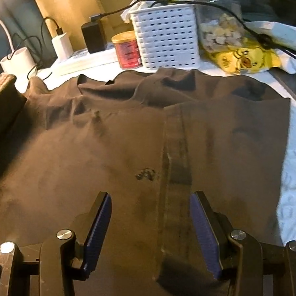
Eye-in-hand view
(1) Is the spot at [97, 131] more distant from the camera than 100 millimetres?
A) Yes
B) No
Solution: A) Yes
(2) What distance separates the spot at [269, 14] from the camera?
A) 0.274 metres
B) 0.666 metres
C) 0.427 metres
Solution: C) 0.427 metres
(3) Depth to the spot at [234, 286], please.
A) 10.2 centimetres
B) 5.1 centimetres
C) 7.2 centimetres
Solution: B) 5.1 centimetres
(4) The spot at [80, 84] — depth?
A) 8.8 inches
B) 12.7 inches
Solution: B) 12.7 inches
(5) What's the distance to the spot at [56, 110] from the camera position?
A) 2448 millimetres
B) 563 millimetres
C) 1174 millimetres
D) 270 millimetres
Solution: D) 270 millimetres
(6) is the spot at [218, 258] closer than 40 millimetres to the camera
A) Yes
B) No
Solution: B) No
